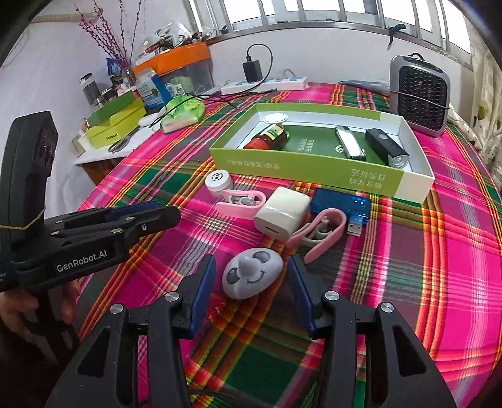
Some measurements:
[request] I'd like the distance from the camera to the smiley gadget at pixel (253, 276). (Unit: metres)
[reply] 0.116m
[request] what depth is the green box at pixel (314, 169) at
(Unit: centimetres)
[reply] 17.2cm
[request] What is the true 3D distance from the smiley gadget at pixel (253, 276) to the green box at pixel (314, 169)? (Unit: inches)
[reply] 4.5in
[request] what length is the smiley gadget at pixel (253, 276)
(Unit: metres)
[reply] 0.045m
